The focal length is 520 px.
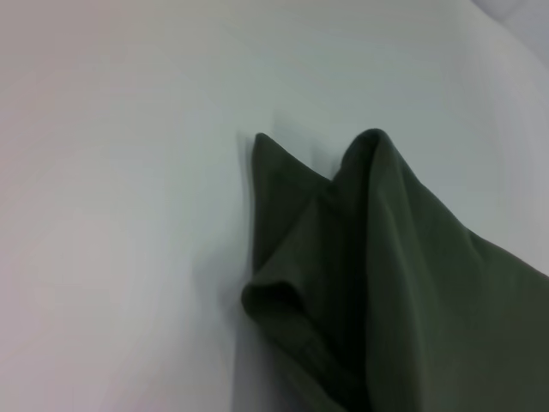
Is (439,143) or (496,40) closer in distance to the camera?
(439,143)

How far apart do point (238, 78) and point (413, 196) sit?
0.162m

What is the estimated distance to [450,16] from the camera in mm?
790

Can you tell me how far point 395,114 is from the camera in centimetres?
47.2

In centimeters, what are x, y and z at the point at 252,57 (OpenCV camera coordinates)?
(-1.2, -11.0, 38.0)

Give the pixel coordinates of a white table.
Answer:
(111,215)

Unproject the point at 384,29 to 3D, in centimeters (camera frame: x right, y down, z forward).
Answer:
(12.8, -19.9, 58.2)

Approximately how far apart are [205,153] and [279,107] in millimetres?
92

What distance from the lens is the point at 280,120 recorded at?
356mm

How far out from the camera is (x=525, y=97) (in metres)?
0.784

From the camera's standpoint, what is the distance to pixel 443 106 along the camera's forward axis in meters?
0.556

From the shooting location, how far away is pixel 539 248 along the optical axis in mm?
493

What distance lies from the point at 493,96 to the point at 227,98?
48.4cm

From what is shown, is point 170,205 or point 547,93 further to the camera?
point 547,93

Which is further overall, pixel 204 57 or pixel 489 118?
pixel 489 118

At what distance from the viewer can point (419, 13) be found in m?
0.701

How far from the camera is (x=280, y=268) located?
0.280m

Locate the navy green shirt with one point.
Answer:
(386, 283)

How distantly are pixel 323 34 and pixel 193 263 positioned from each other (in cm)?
30.6
